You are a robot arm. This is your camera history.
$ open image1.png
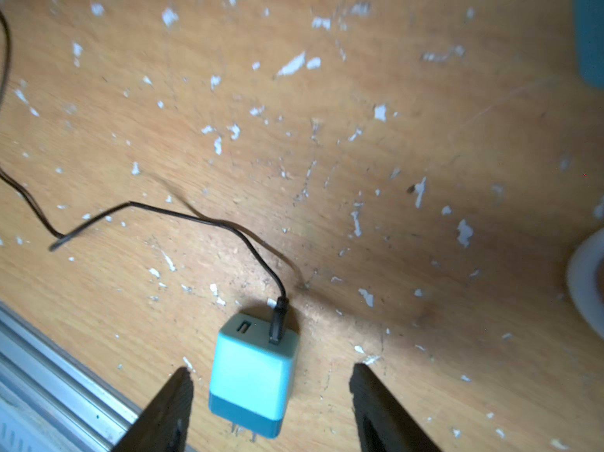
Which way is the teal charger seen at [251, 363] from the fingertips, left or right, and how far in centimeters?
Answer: left: 0.7
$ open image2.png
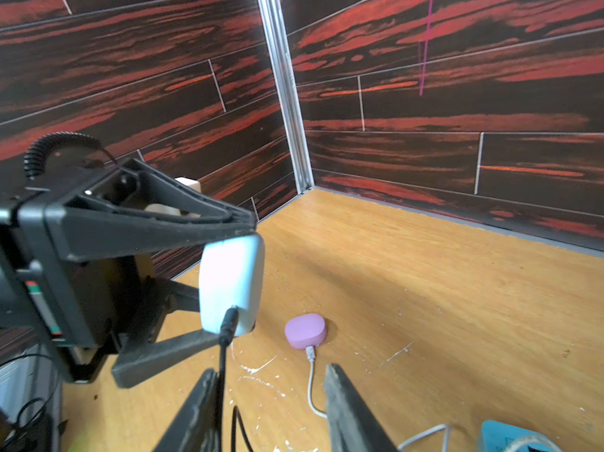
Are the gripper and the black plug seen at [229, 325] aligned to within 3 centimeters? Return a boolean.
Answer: True
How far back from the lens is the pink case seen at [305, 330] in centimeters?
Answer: 37.3
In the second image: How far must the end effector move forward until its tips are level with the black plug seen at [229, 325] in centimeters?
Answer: 2.3
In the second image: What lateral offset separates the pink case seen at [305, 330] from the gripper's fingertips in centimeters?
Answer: right: 5.6
